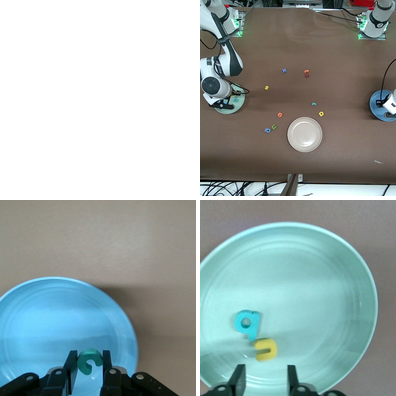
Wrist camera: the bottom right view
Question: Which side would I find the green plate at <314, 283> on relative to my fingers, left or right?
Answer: right

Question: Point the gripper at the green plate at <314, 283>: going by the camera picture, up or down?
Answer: up

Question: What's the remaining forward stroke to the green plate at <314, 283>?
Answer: 3.2 centimetres

